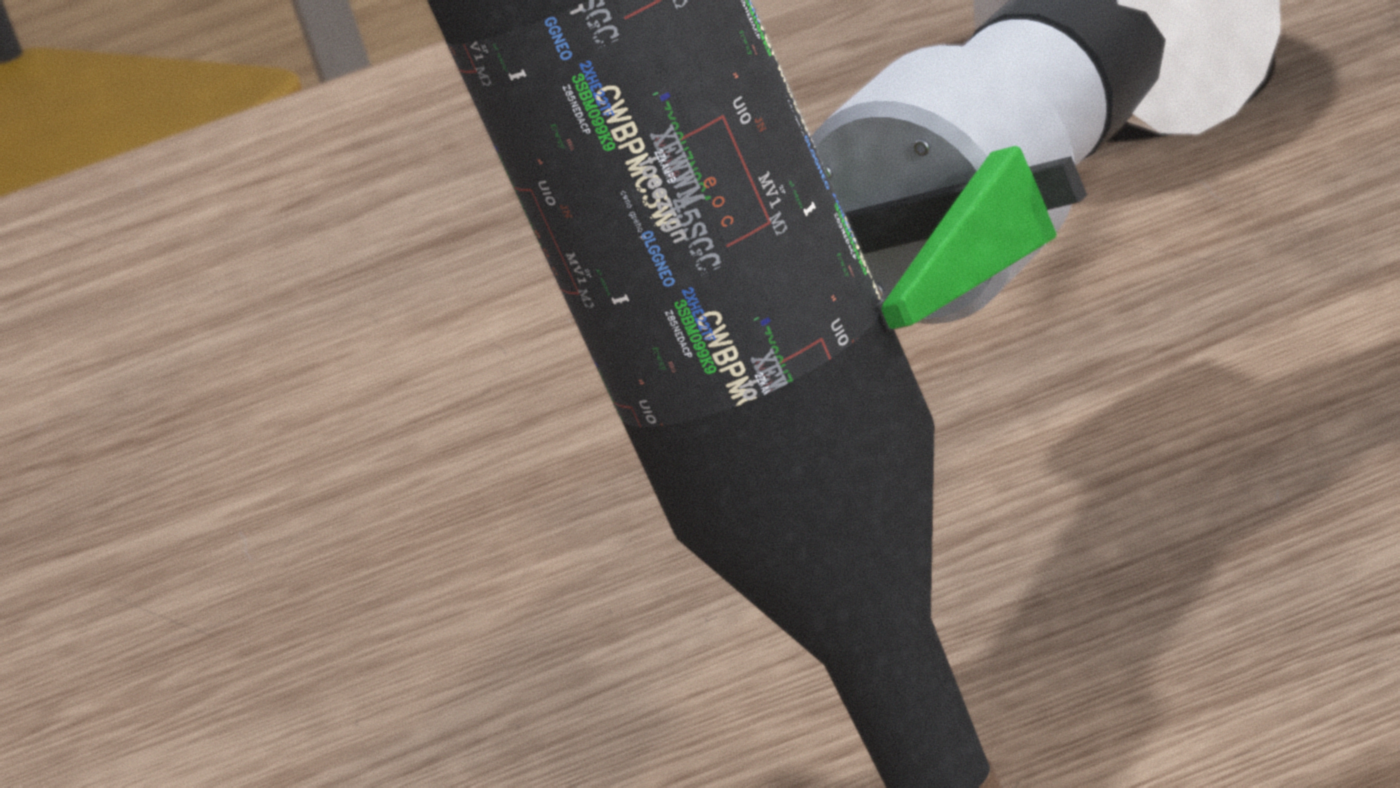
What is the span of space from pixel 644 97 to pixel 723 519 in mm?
114

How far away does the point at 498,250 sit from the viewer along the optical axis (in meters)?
1.401

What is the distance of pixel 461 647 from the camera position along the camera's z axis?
3.719 feet

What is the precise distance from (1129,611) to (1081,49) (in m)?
0.170

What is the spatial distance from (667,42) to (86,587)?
0.471 metres

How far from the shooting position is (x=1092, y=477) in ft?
3.671

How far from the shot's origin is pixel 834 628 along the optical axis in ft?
2.991

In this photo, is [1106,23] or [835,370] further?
[1106,23]

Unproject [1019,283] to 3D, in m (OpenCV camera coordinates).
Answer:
(0.116, -0.040, 1.252)

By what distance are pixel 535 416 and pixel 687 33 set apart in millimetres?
424

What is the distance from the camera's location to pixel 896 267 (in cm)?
98.8

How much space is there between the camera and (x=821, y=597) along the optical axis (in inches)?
35.57

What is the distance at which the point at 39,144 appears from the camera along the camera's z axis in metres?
3.012

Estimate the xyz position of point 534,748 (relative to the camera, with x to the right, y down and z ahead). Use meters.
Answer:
(-0.051, 0.110, 1.068)

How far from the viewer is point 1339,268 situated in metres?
1.196

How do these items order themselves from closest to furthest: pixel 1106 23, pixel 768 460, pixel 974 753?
pixel 768 460 < pixel 974 753 < pixel 1106 23

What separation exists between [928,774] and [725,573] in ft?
0.266

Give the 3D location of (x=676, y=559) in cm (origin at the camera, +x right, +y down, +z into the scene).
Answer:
(-0.8, 5.5, 114.6)

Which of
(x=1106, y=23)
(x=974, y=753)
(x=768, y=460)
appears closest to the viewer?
(x=768, y=460)

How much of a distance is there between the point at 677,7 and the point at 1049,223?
146 mm

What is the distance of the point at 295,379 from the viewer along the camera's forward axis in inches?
53.03

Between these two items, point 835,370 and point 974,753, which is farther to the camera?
point 974,753

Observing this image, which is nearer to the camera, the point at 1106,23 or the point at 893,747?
the point at 893,747
